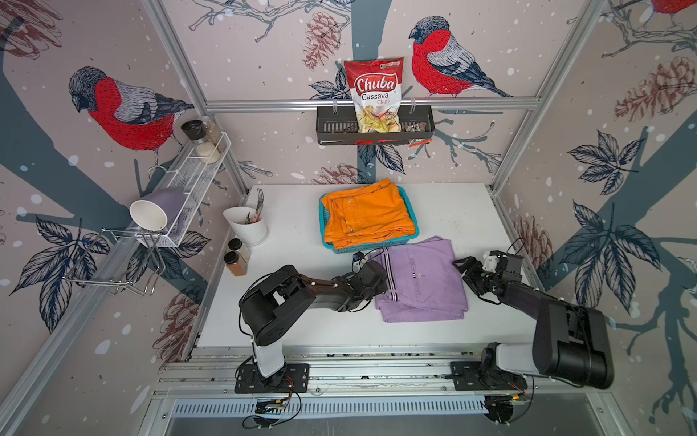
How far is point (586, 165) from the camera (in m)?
0.776
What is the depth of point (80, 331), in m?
0.506
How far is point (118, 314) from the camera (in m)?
0.637
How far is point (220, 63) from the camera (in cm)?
87.7
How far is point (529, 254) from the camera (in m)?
1.045
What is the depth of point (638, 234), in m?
0.644
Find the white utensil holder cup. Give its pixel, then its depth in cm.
(255, 233), 99.0 cm
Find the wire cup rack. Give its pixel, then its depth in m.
(120, 261), 0.595 m
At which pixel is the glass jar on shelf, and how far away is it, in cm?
(213, 133), 86.6 cm
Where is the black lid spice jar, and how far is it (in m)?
(195, 129), 0.795 m
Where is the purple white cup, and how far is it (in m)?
(155, 210), 0.618 m
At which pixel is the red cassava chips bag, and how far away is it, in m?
(375, 84), 0.815 m
